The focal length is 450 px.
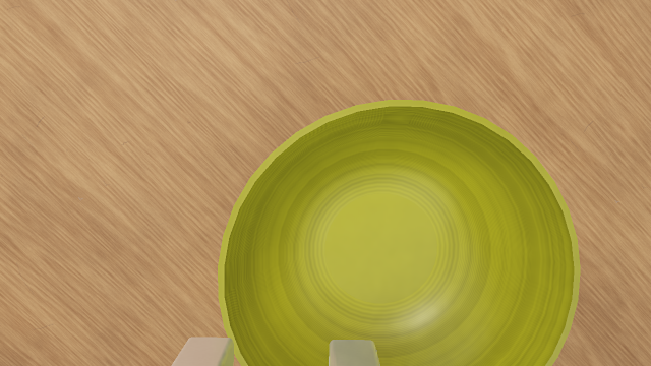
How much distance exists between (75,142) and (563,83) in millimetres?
298

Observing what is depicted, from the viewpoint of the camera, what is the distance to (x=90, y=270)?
279 millimetres

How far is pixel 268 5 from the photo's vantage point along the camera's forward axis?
0.264 m

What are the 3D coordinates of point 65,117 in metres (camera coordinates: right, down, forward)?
(-0.156, -0.039, 0.269)

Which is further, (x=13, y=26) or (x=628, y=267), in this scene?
(x=628, y=267)

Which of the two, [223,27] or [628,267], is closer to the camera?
[223,27]

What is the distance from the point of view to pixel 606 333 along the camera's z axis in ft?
0.951

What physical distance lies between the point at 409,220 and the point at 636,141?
0.149m

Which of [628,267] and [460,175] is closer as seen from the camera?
[460,175]

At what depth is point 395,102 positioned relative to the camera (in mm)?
204

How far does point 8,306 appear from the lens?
0.281 meters

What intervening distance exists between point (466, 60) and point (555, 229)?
11.2cm

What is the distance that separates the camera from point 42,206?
10.81 inches

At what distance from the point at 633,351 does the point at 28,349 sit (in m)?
0.390

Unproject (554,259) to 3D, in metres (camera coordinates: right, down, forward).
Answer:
(0.117, 0.039, 0.227)

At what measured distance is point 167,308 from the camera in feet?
0.928

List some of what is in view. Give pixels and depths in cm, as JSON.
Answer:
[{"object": "bowl", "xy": [400, 244], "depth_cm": 27.7}]

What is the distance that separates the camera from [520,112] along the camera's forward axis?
27.3cm
